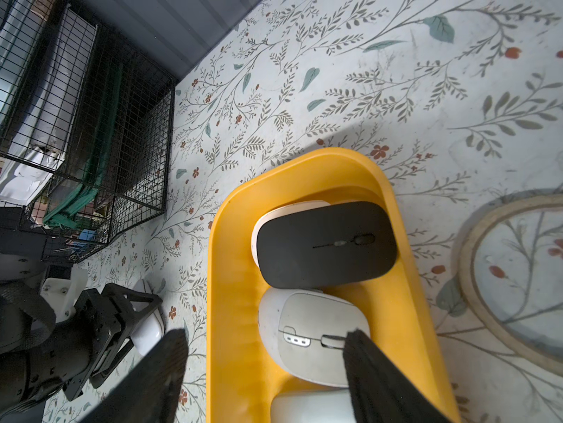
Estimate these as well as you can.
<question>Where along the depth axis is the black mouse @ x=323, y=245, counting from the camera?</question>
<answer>18.4 cm</answer>
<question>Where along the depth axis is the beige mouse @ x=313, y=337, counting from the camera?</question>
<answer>17.9 cm</answer>
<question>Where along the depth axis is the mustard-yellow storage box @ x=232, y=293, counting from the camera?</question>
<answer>22.8 cm</answer>
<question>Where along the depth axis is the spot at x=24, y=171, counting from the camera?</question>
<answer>30.3 cm</answer>
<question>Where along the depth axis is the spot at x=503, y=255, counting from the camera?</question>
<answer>16.4 cm</answer>
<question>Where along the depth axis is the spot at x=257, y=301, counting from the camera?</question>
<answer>24.7 cm</answer>
